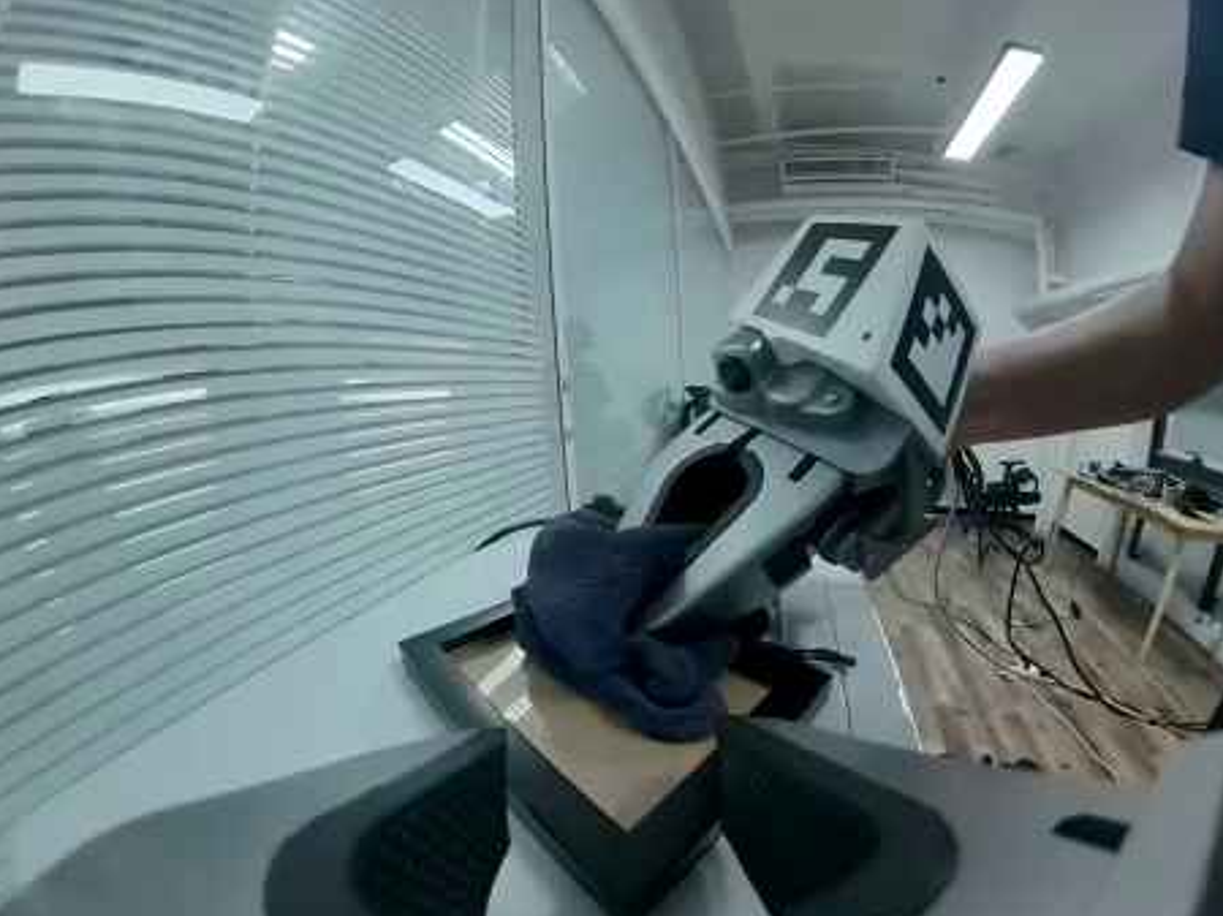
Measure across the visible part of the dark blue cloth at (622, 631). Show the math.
Real span ≈ 7.3 cm
Opposite edges: (611, 708), (639, 528)
Span in the image = √((639 - 611)² + (708 - 528)²) = 182 px
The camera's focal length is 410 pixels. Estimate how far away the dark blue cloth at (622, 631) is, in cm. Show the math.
Depth = focal length · real span / span in the image = 410 · 7.3 / 182 = 16.4 cm
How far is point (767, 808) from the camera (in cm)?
9.1
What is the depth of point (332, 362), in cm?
37.0
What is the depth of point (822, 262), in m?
0.138
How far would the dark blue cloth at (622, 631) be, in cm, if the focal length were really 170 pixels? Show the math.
Depth = focal length · real span / span in the image = 170 · 7.3 / 182 = 6.8 cm
